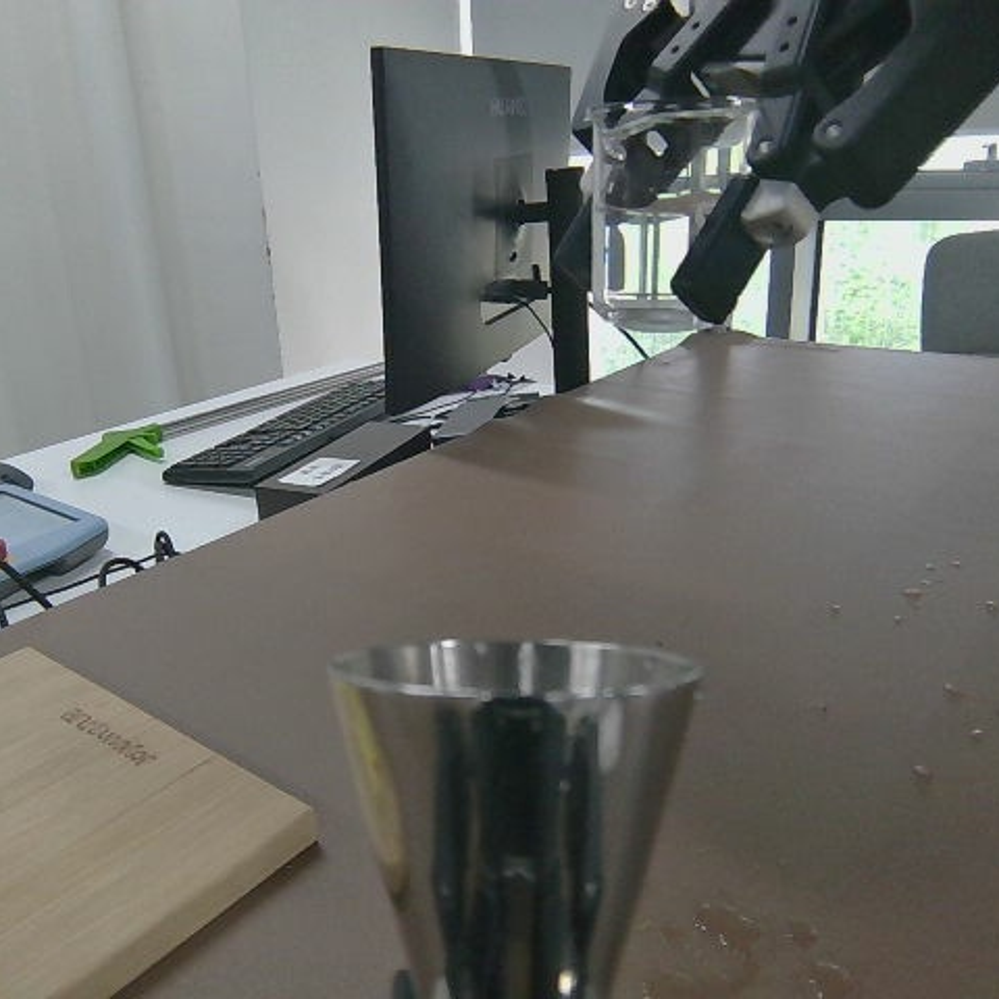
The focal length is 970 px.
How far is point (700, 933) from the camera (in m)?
0.35
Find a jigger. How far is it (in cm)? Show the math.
Pixel: (517, 760)
Opposite edges: (367, 818), (658, 818)
Size in pixels = 658 − 367 = 291 px
True size ≈ 3.4 cm
Depth = focal length × true size ÷ size in pixels = 970 × 3.4 ÷ 291 = 11.3 cm
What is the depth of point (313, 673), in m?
0.54
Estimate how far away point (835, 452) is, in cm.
82.6
